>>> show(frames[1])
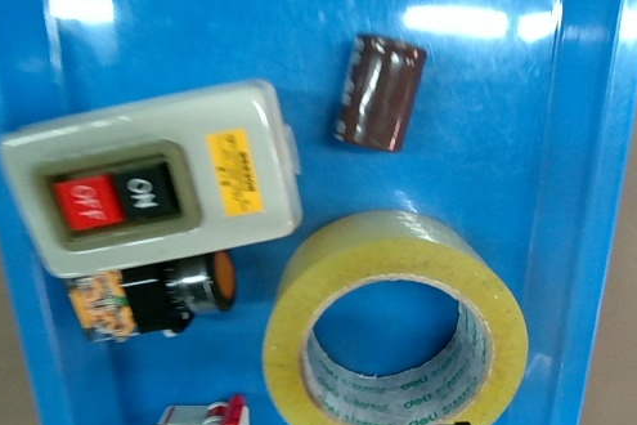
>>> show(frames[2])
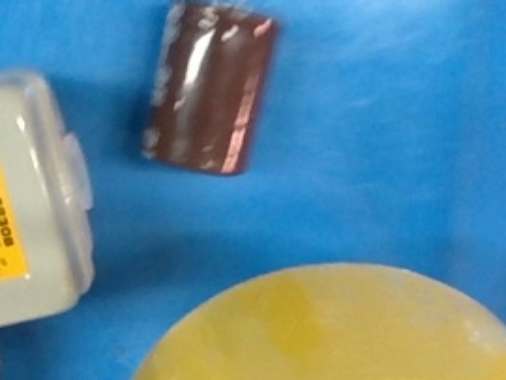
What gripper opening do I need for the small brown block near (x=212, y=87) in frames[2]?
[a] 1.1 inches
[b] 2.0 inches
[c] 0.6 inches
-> a
